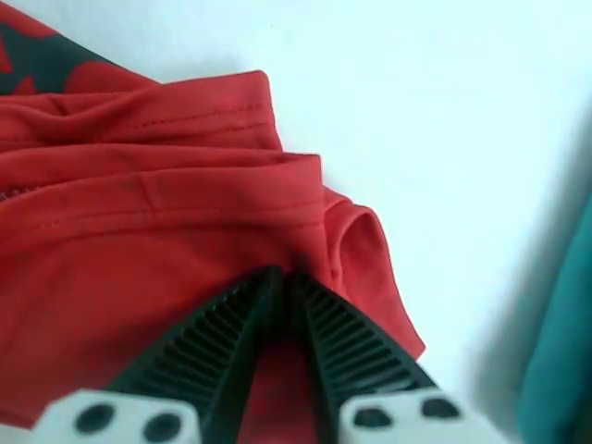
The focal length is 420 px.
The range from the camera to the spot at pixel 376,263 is 14 centimeters.
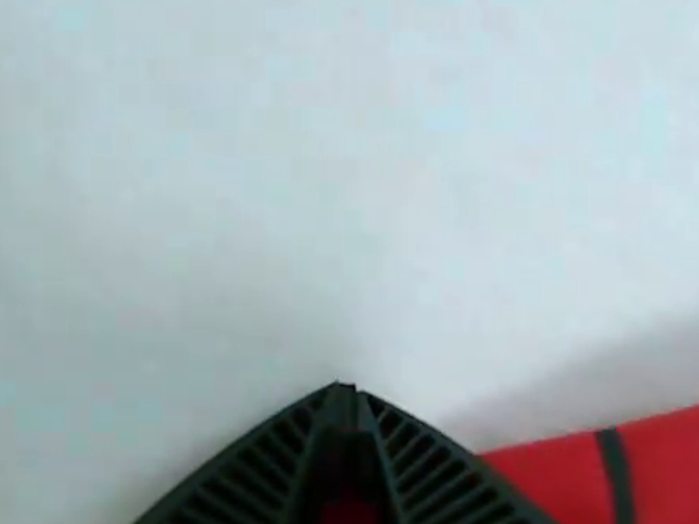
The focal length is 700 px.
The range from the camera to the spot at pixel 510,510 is 9 centimeters.
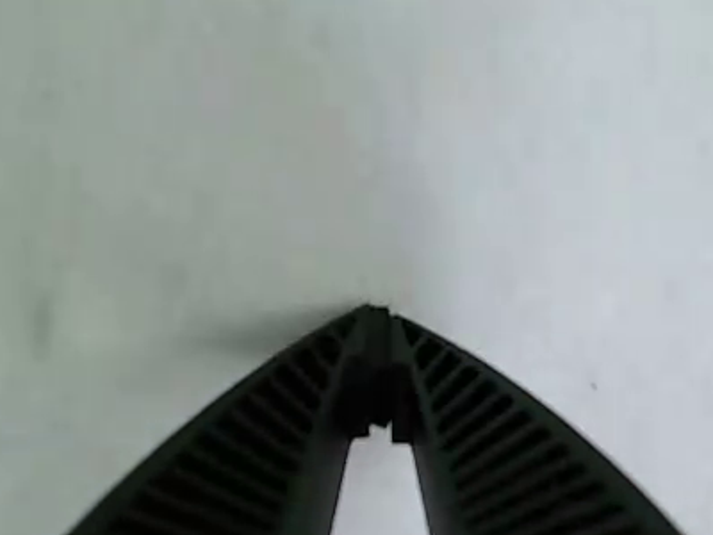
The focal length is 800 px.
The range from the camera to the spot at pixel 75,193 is 12 centimeters.
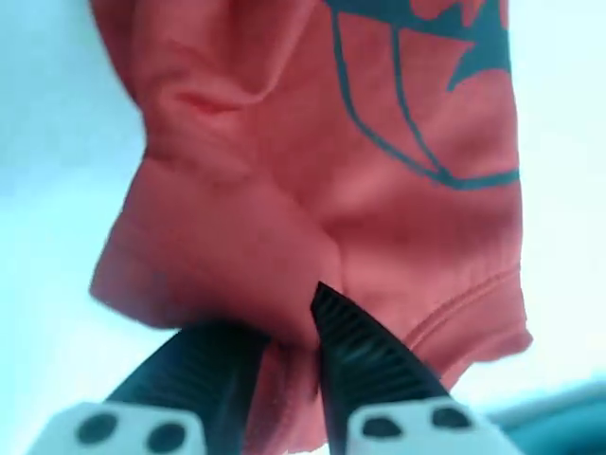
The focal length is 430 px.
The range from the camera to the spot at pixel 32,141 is 14 centimeters.
